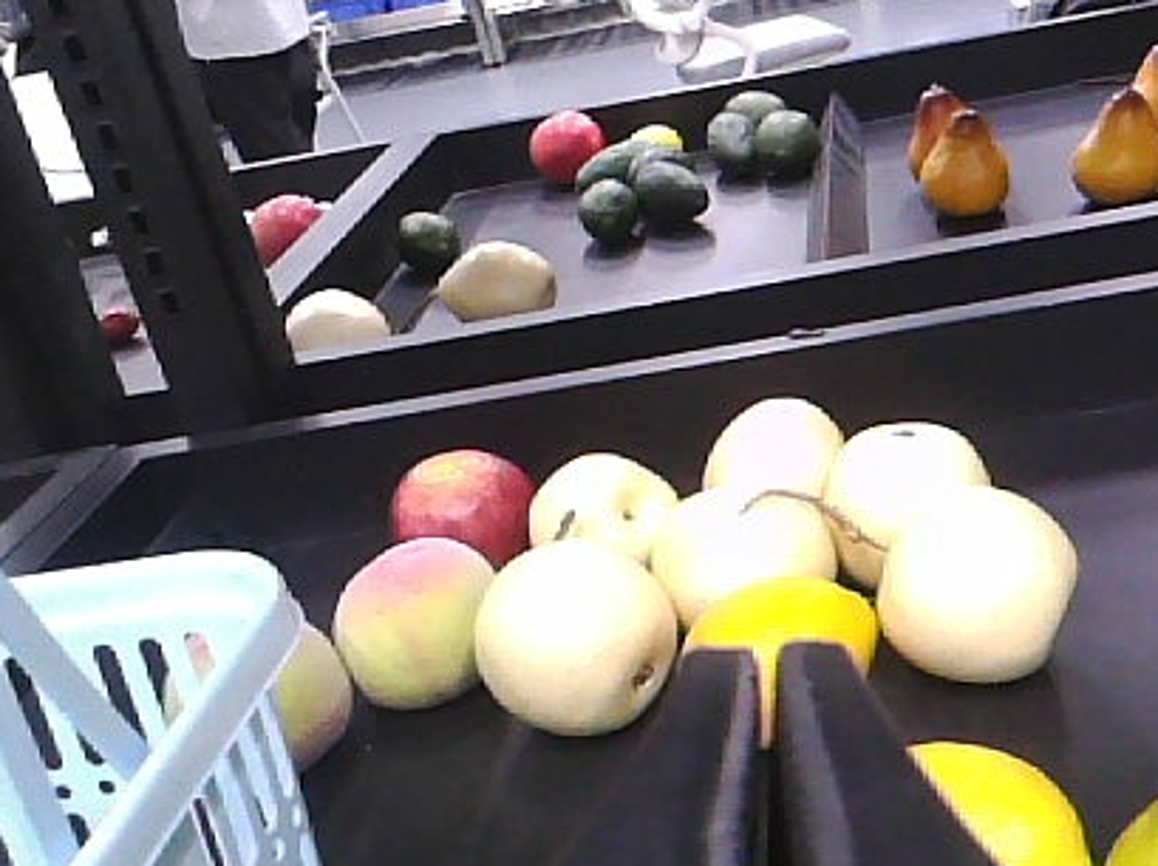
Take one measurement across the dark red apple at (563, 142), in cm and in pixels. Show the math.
Physical span ≈ 8.0 cm
Edges: (537, 169), (589, 117)
Span in the image = √((589 - 537)² + (169 - 117)²) = 74 px
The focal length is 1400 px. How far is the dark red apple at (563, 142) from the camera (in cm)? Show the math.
Distance from the camera = focal length · physical span / span in the image = 1400 · 8.0 / 74 = 151.4 cm
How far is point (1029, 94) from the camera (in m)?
1.533
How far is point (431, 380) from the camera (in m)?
0.917
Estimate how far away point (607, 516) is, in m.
0.670
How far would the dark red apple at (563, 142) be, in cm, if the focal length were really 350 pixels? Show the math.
Distance from the camera = focal length · physical span / span in the image = 350 · 8.0 / 74 = 37.8 cm
